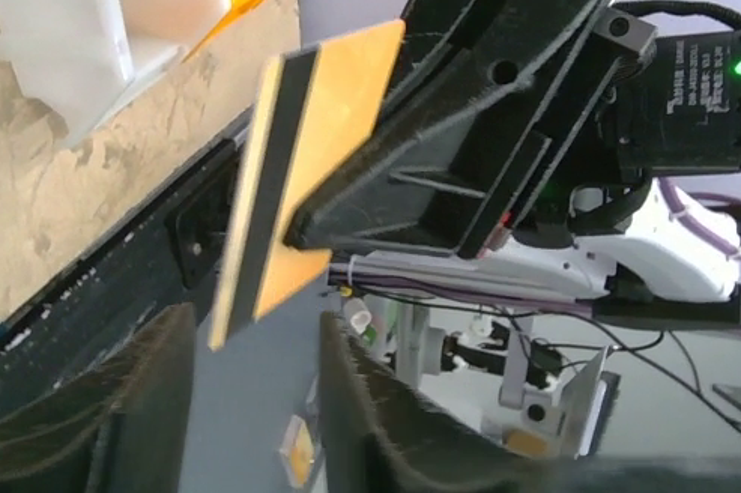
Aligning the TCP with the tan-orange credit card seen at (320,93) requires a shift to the right.
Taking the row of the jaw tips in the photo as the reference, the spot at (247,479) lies below it.
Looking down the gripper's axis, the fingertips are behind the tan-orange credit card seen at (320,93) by 0.04 m.
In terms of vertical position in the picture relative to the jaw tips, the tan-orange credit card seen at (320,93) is further up.
